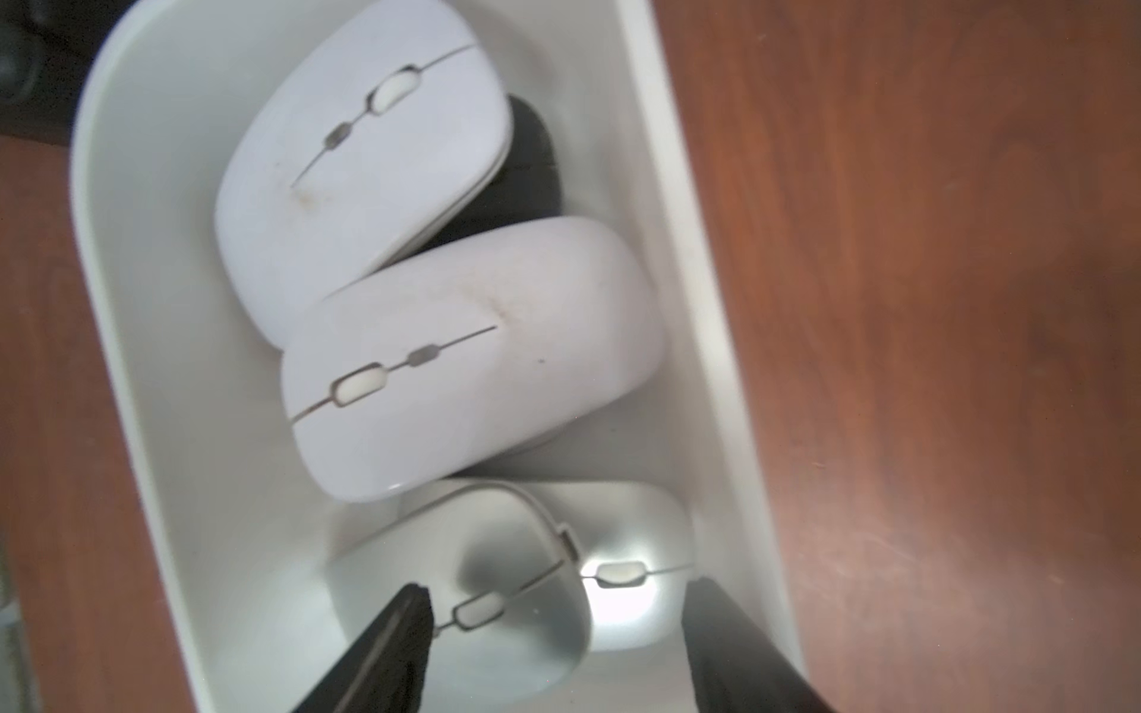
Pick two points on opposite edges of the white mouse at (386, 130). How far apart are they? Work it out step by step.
True size ~ 10.3 cm
Endpoints: (226, 265), (482, 51)
Size in pixels = sqrt((482 - 226)**2 + (265 - 51)**2) = 334 px
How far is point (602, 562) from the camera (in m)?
0.129
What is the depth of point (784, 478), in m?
0.138
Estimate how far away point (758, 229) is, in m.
0.135
